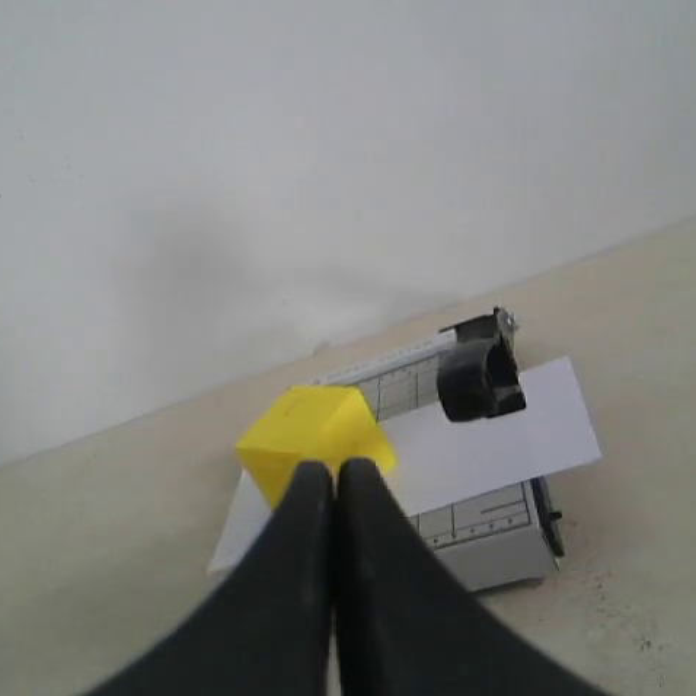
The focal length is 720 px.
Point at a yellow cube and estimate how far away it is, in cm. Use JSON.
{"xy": [322, 422], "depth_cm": 41.3}
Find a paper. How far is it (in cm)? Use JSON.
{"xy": [452, 462], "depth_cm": 42.9}
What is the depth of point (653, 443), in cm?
42.6
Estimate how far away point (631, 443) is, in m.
0.434
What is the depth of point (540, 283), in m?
0.668
